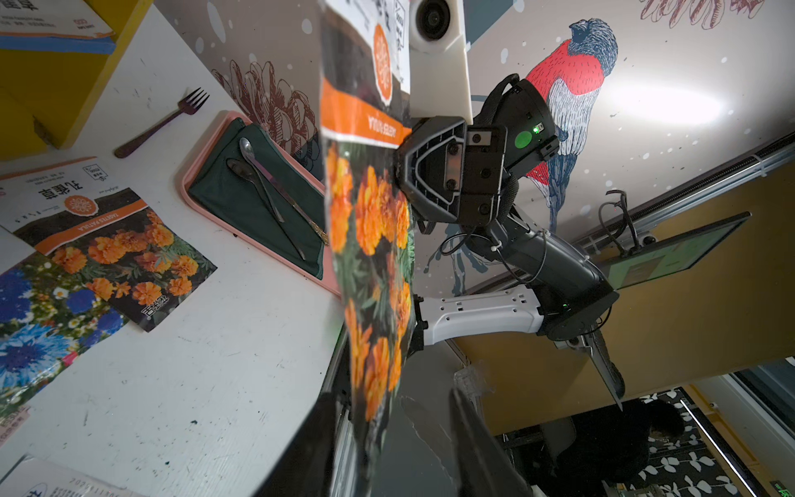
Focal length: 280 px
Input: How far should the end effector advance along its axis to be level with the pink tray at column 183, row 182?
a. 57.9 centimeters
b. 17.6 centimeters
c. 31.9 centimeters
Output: c.
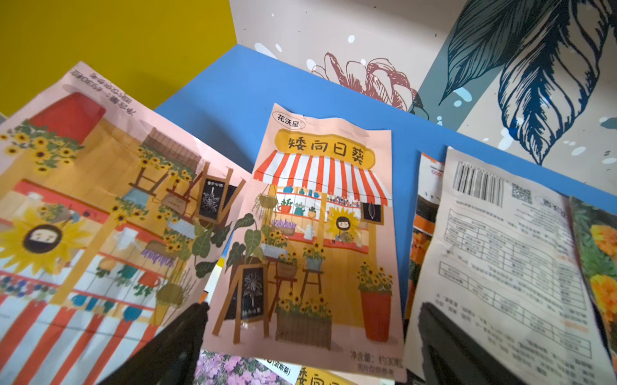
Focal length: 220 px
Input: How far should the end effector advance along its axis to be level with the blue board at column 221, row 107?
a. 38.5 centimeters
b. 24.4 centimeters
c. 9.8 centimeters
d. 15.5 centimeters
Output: d.
